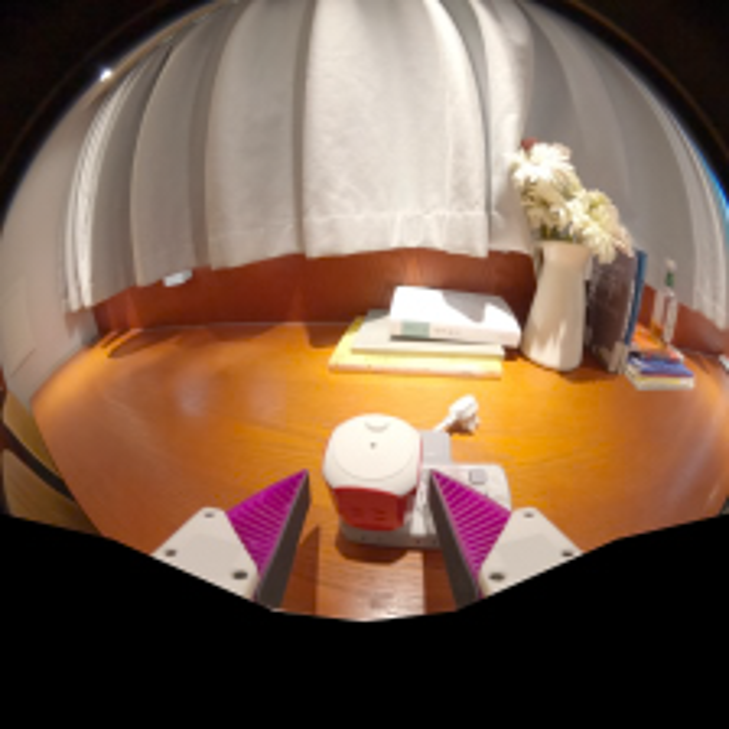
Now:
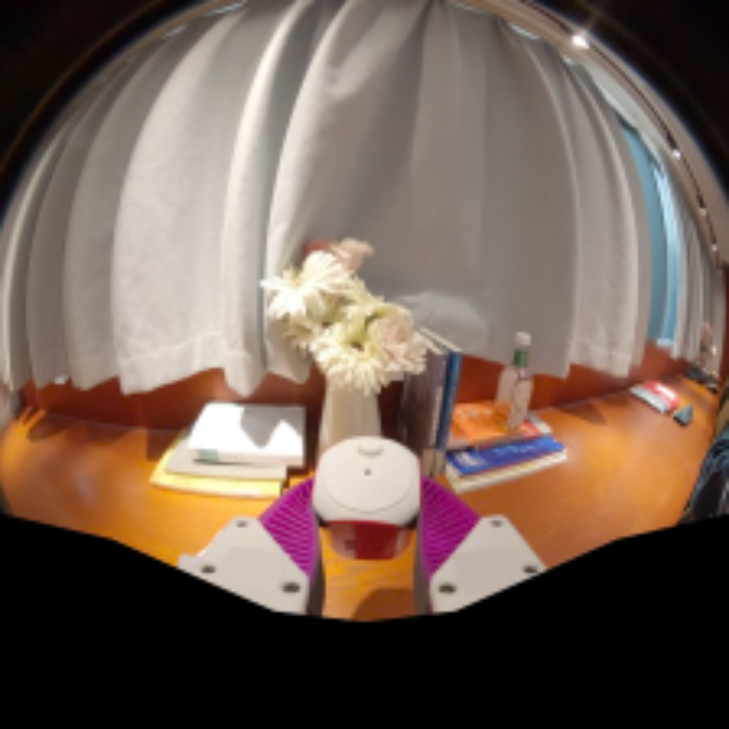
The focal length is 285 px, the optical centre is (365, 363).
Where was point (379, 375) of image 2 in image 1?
[613, 248]
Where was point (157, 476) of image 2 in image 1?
[339, 357]
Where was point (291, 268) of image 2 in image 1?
[522, 151]
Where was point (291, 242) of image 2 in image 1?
[520, 131]
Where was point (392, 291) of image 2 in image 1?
hidden
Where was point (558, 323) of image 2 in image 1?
[687, 260]
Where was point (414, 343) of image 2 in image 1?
[625, 232]
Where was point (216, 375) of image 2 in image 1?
[410, 257]
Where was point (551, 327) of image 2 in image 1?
[683, 262]
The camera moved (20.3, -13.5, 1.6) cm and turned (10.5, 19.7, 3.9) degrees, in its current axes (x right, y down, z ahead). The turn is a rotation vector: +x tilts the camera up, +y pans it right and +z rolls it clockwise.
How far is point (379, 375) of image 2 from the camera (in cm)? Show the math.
Match in image 1: (613, 248)
Lens distortion: too large to triangulate
Depth ≈ 35.0 cm
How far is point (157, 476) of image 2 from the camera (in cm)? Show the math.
Match in image 1: (339, 357)
Lens distortion: too large to triangulate
Depth ≈ 39.7 cm
